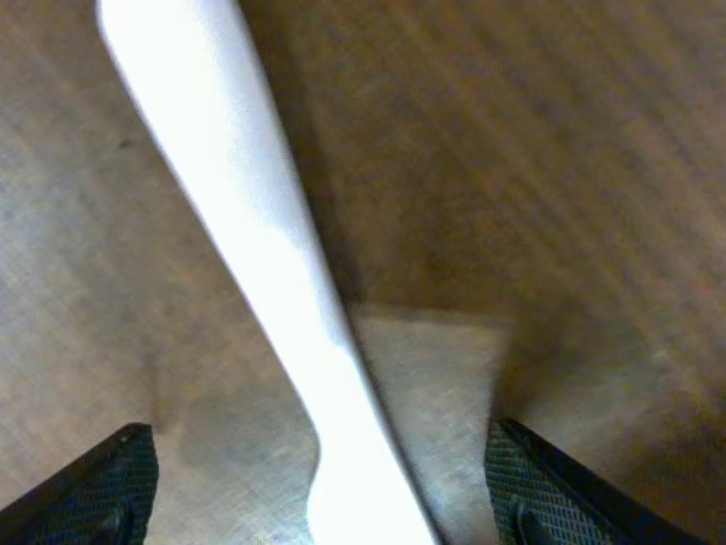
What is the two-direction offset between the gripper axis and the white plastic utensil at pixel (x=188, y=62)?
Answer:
It's 0.023 metres left and 0.068 metres up.
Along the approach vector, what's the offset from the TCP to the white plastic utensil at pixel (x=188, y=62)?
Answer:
Looks like 0.023 metres.
